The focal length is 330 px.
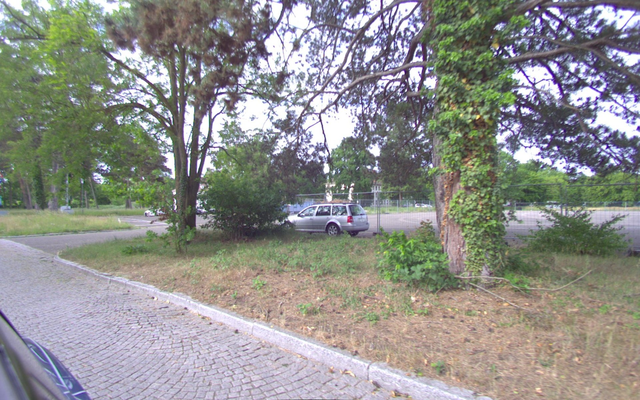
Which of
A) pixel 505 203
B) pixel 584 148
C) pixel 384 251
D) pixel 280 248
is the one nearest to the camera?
pixel 505 203

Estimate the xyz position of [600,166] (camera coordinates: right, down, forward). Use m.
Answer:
(10.16, -1.13, 11.82)

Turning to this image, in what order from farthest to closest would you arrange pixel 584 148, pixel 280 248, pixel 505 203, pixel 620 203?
pixel 584 148 > pixel 620 203 > pixel 280 248 > pixel 505 203

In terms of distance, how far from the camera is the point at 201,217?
11845mm

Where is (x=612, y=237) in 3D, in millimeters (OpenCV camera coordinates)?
(7501, 956, 8400)

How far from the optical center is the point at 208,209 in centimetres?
1097

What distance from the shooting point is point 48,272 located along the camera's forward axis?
793 cm

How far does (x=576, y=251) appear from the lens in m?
7.38

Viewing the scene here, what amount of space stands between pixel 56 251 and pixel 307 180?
9347 millimetres

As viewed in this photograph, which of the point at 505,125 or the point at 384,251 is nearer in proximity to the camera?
the point at 505,125

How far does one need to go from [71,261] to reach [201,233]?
4225mm

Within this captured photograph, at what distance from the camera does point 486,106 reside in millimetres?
4119

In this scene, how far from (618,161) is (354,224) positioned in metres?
8.17

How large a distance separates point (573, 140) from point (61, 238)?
867 inches

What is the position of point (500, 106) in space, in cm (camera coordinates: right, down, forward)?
(218, -105, 392)

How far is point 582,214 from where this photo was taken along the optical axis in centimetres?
931

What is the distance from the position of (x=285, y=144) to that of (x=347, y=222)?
3.87 meters

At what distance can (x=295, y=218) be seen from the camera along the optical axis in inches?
594

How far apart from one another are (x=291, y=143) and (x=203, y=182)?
3.10 meters

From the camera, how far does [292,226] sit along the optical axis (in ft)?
47.0

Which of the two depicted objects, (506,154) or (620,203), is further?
(620,203)

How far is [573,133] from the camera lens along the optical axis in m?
10.6

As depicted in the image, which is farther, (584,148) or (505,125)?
(584,148)
